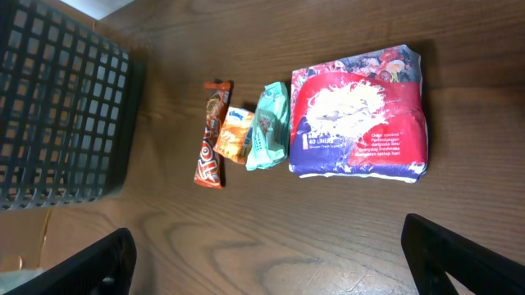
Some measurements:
Q1. How far into the scene is the teal packet at (271, 123), counting from the camera?
A1. 339 millimetres

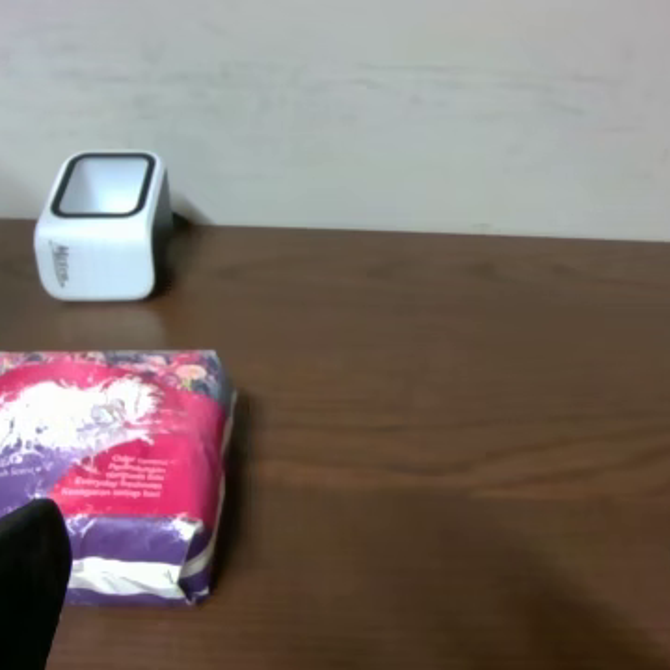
Q2. How far into the scene is the white barcode scanner at (108, 211), counting from the camera?
A2. 468 millimetres

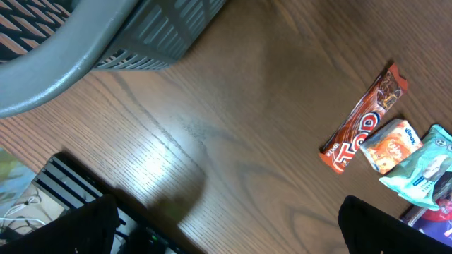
Q3. How far into the scene is the small orange packet at (394, 142), counting from the camera?
A3. 333 millimetres

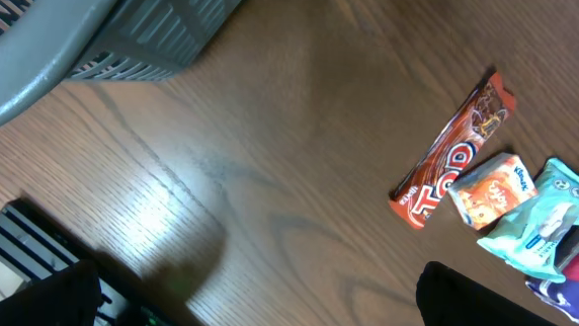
Q4. How far into the scene is the green packet at (523, 239), counting from the camera?
A4. 337 millimetres

